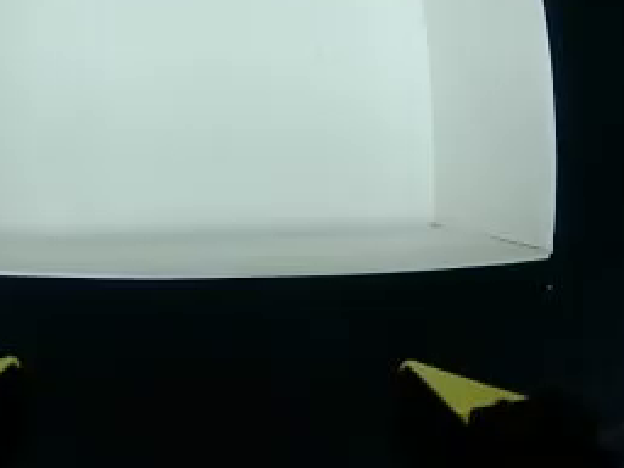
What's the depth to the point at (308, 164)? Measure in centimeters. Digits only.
35.2
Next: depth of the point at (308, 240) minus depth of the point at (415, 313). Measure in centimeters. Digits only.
-6.4
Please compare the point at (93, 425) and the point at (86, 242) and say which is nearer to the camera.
point at (86, 242)
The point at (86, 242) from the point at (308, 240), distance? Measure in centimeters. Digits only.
13.8
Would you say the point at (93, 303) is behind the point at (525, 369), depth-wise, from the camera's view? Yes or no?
No
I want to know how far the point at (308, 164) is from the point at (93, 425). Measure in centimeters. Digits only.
25.1
